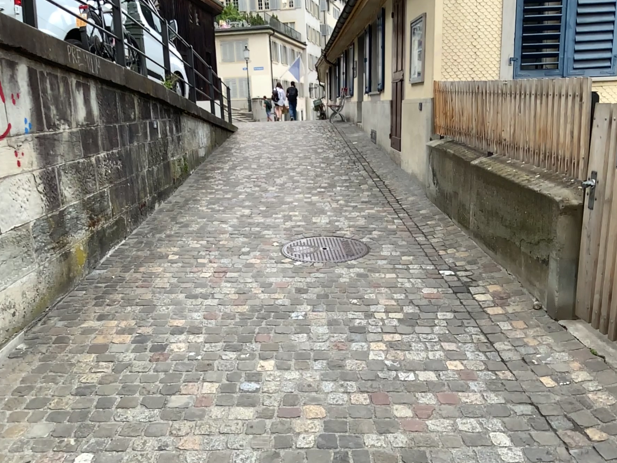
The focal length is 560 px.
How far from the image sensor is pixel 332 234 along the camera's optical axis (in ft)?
16.4

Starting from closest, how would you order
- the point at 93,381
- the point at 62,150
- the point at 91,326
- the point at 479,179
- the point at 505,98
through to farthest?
1. the point at 93,381
2. the point at 91,326
3. the point at 62,150
4. the point at 505,98
5. the point at 479,179

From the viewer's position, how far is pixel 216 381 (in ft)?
8.73

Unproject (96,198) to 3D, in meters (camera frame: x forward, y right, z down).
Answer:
(4.30, -1.63, -0.26)

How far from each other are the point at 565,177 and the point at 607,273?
66 centimetres

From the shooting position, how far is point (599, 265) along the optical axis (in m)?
2.96

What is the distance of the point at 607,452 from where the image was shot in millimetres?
2158

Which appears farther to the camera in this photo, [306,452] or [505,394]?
[505,394]

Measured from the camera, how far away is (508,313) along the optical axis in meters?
3.35

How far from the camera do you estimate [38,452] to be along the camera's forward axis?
2169 millimetres

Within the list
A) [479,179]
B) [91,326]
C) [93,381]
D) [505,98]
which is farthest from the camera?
[479,179]

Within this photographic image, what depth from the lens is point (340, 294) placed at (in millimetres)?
3657

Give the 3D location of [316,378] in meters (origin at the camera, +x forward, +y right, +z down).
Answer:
(2.68, 0.04, 0.71)

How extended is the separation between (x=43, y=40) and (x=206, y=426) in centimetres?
253

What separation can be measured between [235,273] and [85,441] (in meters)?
1.93

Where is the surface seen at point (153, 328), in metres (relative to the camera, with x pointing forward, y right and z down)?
(3.20, -0.89, 0.56)

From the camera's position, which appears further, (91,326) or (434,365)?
(91,326)

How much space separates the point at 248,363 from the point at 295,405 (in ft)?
1.45

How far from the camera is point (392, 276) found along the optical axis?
3.98 metres

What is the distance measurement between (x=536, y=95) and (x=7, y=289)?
3.29 meters

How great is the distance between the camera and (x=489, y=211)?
425 cm

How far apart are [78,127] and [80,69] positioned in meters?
0.40
